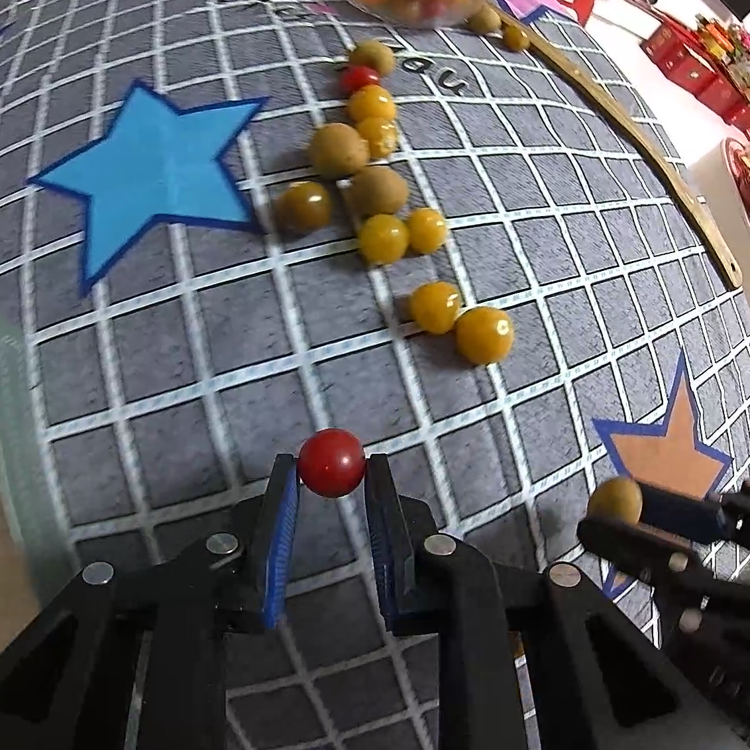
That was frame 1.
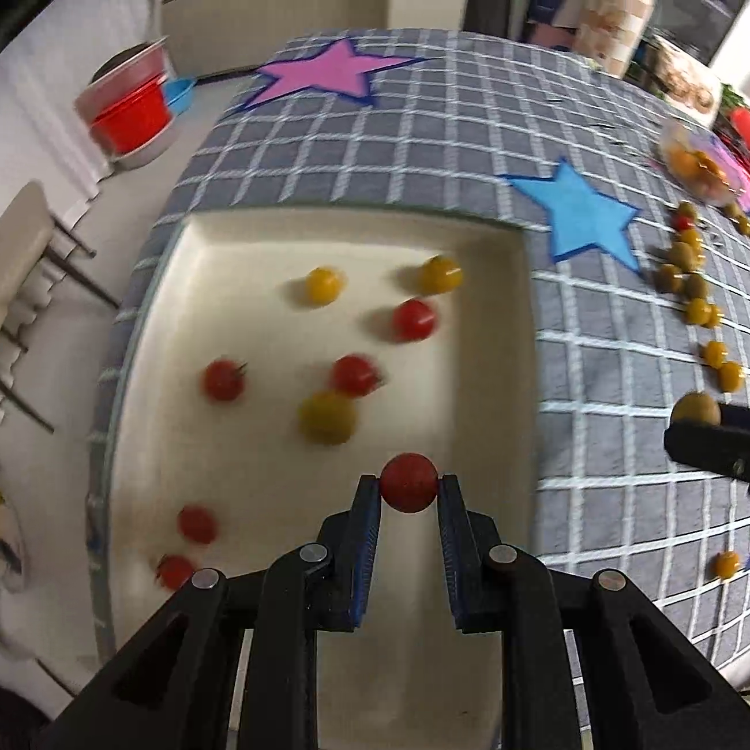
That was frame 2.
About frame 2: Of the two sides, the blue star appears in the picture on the right.
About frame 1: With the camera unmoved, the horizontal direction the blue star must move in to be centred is right.
